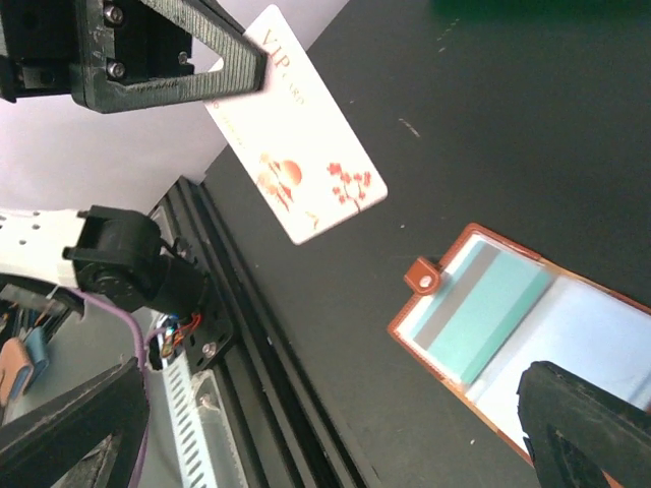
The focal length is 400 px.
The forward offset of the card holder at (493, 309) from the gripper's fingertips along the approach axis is fourteen centimetres.
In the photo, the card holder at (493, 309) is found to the right of the gripper.
